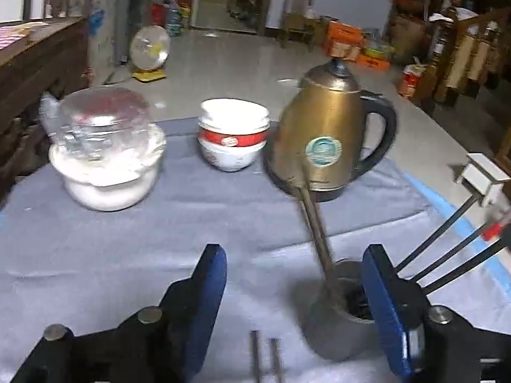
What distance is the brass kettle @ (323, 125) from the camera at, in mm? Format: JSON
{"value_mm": 513}
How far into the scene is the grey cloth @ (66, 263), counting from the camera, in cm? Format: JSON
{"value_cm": 34.9}
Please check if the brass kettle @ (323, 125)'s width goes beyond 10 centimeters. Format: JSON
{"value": true}
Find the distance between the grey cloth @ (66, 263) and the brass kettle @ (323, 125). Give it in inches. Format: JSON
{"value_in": 16.9}
